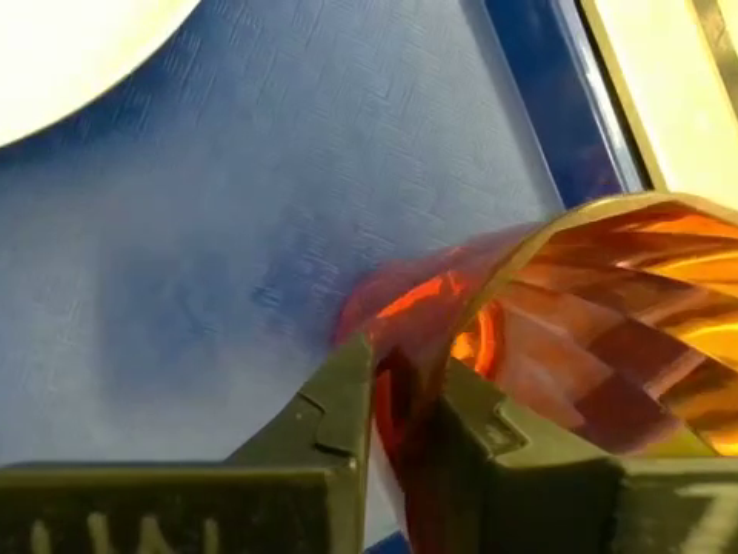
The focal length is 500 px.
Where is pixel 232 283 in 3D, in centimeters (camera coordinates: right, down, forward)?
(-4.7, 0.2, 17.0)

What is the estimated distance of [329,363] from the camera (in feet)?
0.285

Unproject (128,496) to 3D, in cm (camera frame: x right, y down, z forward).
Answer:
(-1.7, 1.5, 3.3)

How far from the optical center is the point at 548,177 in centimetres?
19.8

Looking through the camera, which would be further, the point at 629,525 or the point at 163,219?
the point at 163,219

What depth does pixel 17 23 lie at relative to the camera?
0.476 feet

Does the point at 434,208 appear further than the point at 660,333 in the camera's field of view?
Yes

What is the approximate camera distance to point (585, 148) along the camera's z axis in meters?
0.186

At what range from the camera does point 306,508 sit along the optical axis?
35 mm

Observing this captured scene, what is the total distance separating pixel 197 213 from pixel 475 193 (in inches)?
4.02

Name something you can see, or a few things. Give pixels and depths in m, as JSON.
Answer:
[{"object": "dark-blue rectangular plastic tray", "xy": [216, 262], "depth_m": 0.168}, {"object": "translucent reddish-brown textured plastic cup", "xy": [629, 330], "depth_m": 0.133}]

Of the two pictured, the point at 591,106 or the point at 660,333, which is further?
the point at 591,106

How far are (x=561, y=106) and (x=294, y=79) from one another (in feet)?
0.321

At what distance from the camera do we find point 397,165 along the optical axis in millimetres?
182

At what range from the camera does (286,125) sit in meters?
0.171

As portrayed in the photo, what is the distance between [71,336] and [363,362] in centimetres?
12.0

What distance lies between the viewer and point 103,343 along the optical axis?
16.1 centimetres

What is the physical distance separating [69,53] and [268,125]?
0.208 ft
